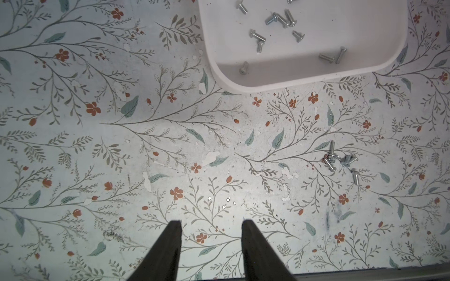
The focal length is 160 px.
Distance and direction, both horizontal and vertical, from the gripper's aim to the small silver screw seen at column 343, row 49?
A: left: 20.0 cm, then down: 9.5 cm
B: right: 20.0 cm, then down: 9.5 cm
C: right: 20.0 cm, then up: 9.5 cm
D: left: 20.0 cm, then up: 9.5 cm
C

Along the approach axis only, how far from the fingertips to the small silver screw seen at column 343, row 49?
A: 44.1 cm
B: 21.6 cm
B

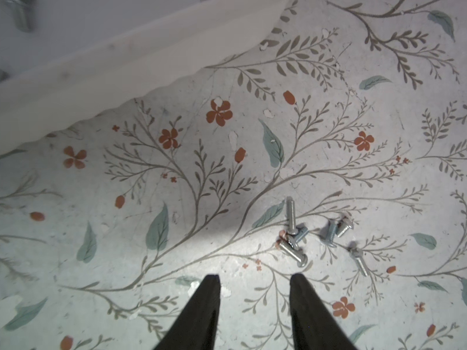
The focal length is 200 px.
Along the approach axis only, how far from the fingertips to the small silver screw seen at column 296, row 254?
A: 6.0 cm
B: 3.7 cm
B

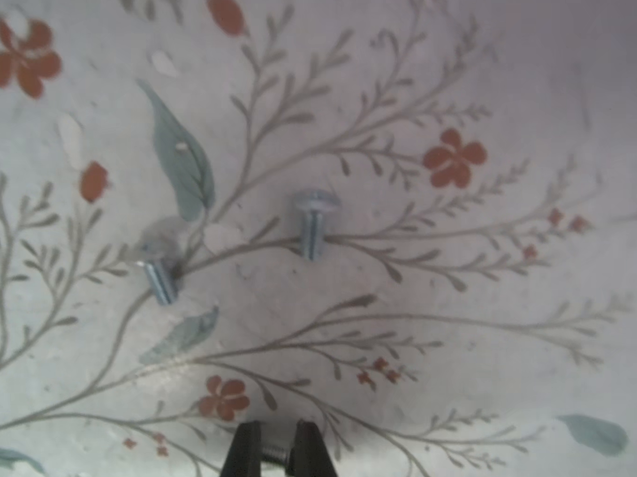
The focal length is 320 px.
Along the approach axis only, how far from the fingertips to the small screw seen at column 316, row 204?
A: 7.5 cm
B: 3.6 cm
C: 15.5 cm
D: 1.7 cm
D

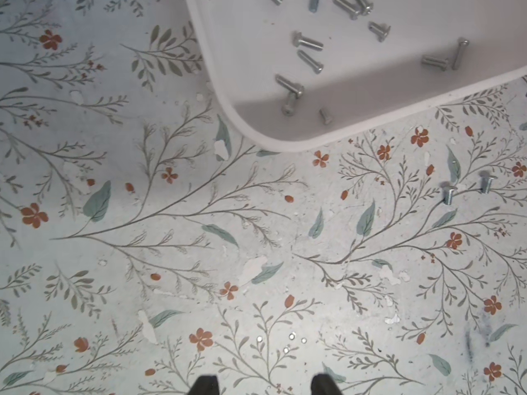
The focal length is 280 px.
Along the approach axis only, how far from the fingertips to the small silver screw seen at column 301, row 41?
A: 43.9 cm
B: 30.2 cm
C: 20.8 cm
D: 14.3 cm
C

